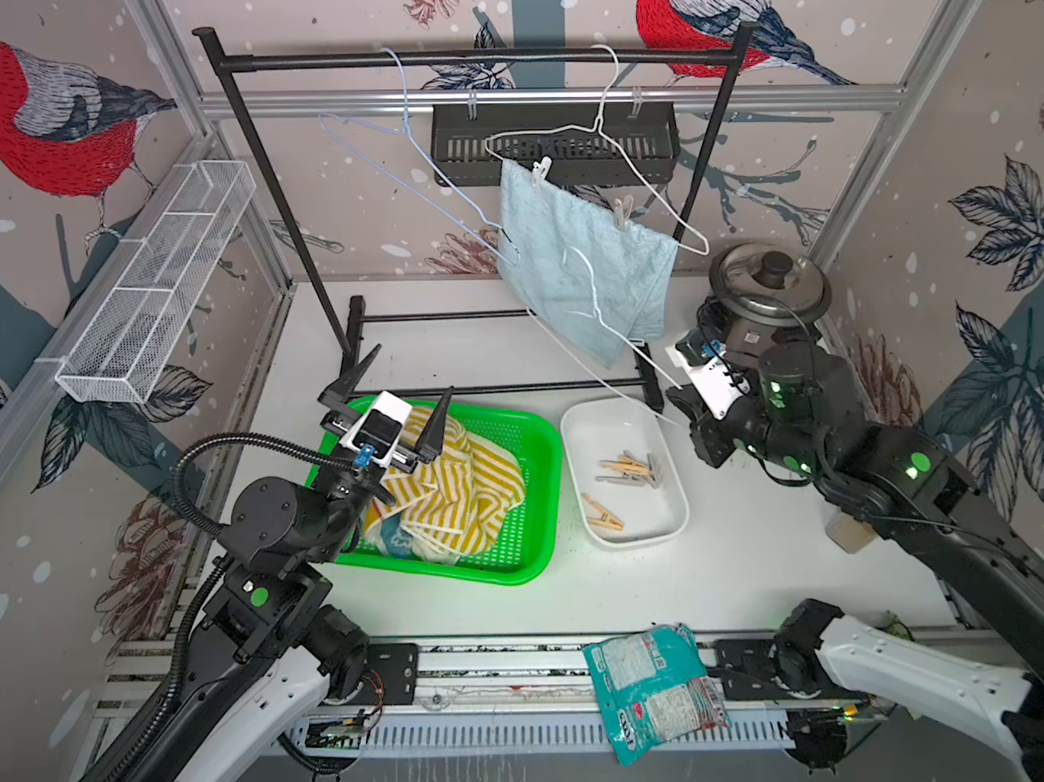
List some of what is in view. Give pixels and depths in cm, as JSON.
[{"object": "teal patterned towel", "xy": [391, 527], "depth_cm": 86.0}, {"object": "white clothespin right blue towel", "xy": [622, 211], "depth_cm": 76.3}, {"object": "beige clothespin lower yellow towel", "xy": [605, 518], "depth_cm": 87.7}, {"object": "white hanger with blue towel", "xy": [705, 249], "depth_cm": 73.2}]
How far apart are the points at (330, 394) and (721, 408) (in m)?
0.40
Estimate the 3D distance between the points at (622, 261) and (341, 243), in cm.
67.5
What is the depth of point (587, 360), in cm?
104.5
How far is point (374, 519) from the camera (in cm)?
80.1
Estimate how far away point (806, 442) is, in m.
0.50
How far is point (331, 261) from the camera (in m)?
1.25
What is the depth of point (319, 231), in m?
1.21
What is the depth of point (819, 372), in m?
0.46
